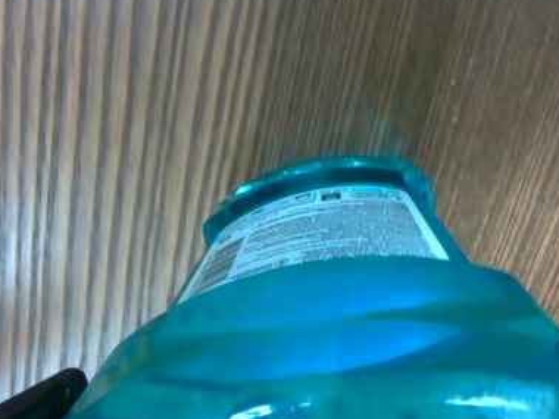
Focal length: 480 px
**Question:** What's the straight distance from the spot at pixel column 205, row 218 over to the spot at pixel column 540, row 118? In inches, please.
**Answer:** 5.2 inches

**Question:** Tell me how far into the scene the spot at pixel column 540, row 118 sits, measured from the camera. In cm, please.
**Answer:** 17.0 centimeters

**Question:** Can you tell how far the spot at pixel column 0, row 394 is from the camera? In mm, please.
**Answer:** 225 millimeters

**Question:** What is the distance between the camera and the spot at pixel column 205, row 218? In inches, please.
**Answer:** 7.6 inches

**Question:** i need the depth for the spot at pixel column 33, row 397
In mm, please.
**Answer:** 81 millimeters

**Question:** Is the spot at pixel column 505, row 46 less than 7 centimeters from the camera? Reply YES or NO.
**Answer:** NO

